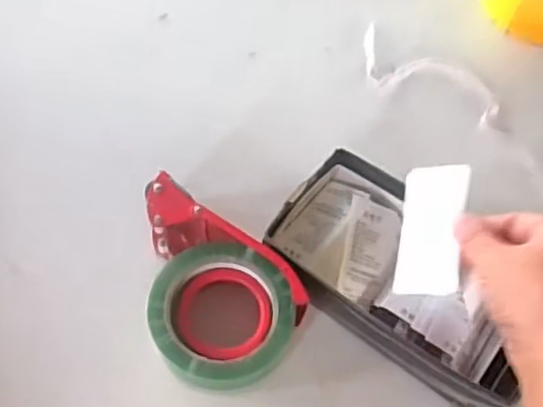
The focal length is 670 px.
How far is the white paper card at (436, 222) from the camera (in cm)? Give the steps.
Opposite edges: (438, 165), (425, 296)
Physical size ≈ 9.3 cm
Size in pixels = √((438 − 425)² + (296 − 165)²) = 132 px
Depth = focal length × physical size / size in pixels = 670 × 9.3 / 132 = 47.2 cm
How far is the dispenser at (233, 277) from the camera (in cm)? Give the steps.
Opposite edges: (188, 193), (188, 383)
Physical size ≈ 14.5 cm
Size in pixels = 383 − 193 = 190 px
Depth = focal length × physical size / size in pixels = 670 × 14.5 / 190 = 51.1 cm
